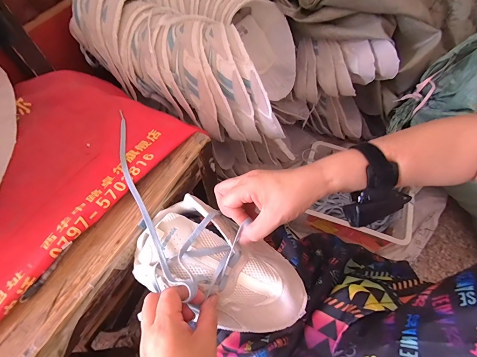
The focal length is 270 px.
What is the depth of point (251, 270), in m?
0.31
